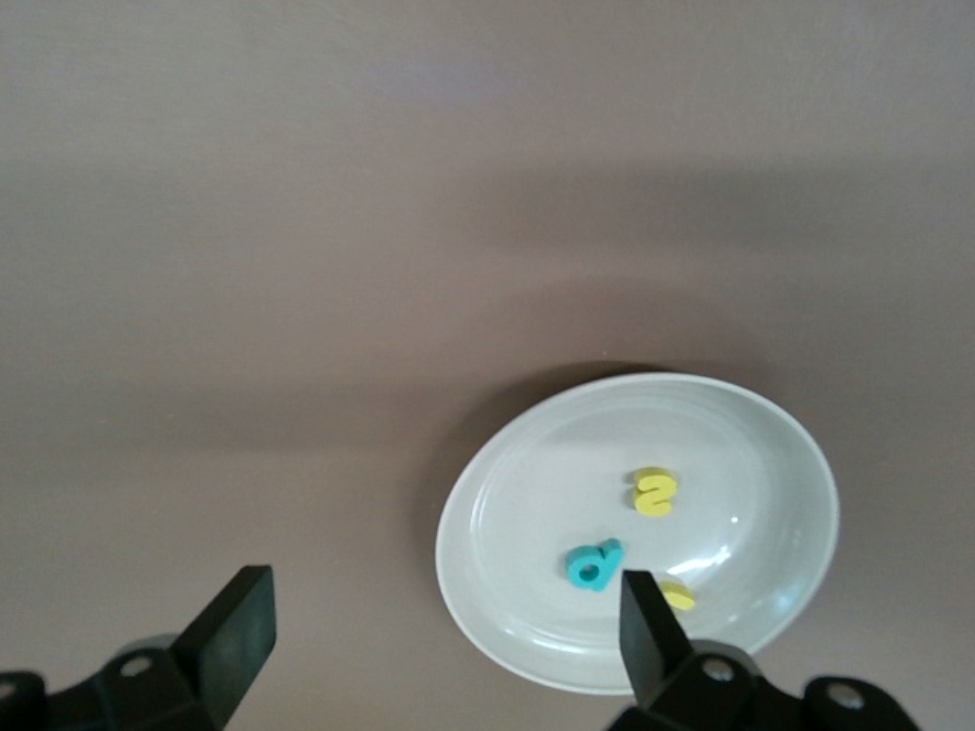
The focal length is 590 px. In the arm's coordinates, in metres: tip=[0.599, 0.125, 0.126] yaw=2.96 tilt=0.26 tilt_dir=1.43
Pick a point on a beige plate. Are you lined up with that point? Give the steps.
Beige plate: pixel (733, 440)
Spot straight below the gripper: (462, 395)
Error right in the image ≈ 0.130 m
Error up in the image ≈ -0.022 m
Image right, in the arm's axes = (cos(yaw), sin(yaw)) = (cos(2.96), sin(2.96)) = (-0.984, 0.181)
Image up, in the arm's axes = (-sin(yaw), cos(yaw)) = (-0.181, -0.984)
Move = error right × image right + error up × image up = 0.130 × (-0.984, 0.181) + (-0.022) × (-0.181, -0.984) = (-0.124, 0.045) m
Goal = tip + move = (0.599, 0.125) + (-0.124, 0.045) = (0.475, 0.170) m
Distance to move = √((-0.124)² + 0.045²) = 0.132 m
Lined up (within 0.02 m)? 0.132 ≥ 0.02, so no
